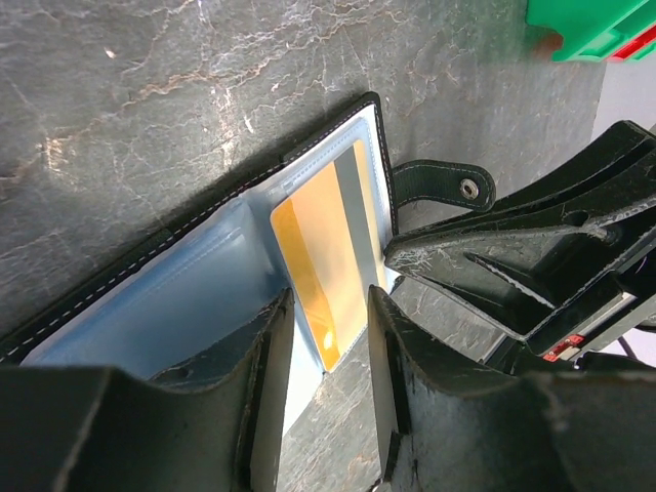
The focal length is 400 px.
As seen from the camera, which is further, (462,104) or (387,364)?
(462,104)

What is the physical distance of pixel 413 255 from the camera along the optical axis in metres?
0.184

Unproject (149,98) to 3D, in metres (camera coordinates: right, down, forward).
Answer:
(-0.047, -0.037, 0.100)

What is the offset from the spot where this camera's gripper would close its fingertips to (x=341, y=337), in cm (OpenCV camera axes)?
(0.5, 2.1, 3.0)

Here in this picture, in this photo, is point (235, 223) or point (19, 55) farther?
point (235, 223)

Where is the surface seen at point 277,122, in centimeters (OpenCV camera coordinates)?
(-1.9, -4.1, 13.3)

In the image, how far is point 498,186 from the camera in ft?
1.028

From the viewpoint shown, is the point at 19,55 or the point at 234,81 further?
the point at 234,81

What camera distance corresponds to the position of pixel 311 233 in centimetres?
14.5

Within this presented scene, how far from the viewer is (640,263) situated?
17.4cm

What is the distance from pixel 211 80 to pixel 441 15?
0.445 feet

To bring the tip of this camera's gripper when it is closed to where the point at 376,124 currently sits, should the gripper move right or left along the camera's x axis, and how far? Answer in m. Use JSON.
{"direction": "right", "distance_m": 0.019}

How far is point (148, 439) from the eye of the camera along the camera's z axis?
41 millimetres

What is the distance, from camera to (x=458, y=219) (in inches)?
7.31

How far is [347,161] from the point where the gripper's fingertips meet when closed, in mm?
53

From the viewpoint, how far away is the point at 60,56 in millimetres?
85

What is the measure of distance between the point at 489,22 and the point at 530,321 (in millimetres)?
174

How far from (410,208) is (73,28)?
0.539ft

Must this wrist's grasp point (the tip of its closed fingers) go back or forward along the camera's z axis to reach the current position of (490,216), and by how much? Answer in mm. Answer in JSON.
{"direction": "forward", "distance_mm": 32}

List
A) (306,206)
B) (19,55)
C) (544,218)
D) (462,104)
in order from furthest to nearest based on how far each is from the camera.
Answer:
(462,104), (544,218), (306,206), (19,55)

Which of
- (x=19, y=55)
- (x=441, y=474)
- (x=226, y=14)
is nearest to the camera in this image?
(x=441, y=474)

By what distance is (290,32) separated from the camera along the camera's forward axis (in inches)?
5.05

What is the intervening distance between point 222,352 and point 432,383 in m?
0.047

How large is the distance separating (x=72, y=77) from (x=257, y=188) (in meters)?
0.053

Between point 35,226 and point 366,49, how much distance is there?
128mm

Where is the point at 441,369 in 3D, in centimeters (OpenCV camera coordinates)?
(2.1, 2.3, 7.7)

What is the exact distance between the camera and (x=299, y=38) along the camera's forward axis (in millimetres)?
132
